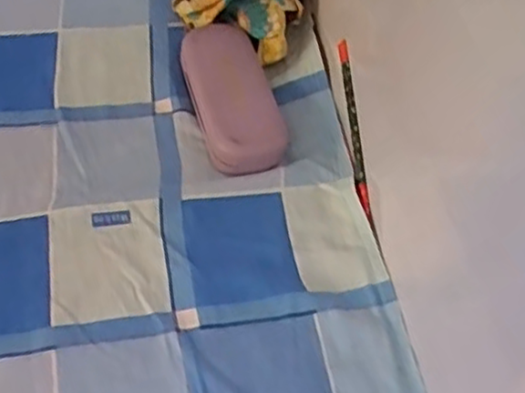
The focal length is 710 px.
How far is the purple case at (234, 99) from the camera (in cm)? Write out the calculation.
Edge pixels: (212, 24), (259, 173)
True size ~ 14.5 cm
Size in the image = sqrt((259 - 212)**2 + (173 - 24)**2) = 156 px
Distance = focal length * true size / size in the image = 710 * 14.5 / 156 = 66.0 cm
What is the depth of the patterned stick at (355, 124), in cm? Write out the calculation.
Edge pixels: (340, 40), (367, 217)
True size ~ 15.5 cm
Size in the image = sqrt((367 - 340)**2 + (217 - 40)**2) = 179 px
Distance = focal length * true size / size in the image = 710 * 15.5 / 179 = 61.5 cm
